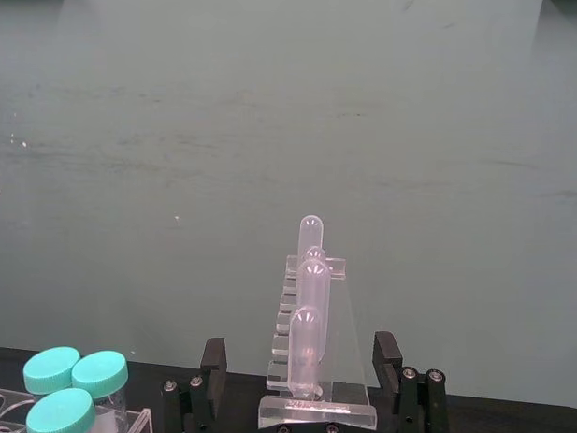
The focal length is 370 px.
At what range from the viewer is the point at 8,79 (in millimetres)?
710

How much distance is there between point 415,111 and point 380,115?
0.198 ft

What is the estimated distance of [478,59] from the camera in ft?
2.011

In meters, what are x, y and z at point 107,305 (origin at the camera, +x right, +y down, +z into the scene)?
(-0.422, 0.207, 0.846)

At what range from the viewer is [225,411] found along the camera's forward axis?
370 mm

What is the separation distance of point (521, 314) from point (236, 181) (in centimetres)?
62.9

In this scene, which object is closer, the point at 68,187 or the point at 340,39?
the point at 340,39

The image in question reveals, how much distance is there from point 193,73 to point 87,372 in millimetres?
561

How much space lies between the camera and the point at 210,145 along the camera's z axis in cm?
70.4

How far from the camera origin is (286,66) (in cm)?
64.2

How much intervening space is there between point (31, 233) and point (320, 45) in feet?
2.381

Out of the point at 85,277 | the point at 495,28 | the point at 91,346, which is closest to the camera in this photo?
the point at 495,28

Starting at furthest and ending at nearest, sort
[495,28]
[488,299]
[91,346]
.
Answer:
[91,346], [488,299], [495,28]

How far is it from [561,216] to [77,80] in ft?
3.056

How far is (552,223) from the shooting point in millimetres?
666

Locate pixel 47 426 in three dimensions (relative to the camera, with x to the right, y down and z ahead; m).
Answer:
(-0.135, 0.118, 0.201)

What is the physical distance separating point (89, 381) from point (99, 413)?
2.6 centimetres

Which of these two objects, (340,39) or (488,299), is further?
(488,299)

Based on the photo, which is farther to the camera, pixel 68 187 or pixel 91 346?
pixel 91 346

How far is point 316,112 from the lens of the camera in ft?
2.162

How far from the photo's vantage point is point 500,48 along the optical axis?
60.6 centimetres

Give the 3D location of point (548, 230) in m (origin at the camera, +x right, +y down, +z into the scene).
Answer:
(0.474, 0.026, 0.671)

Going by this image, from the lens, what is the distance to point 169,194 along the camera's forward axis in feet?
2.449
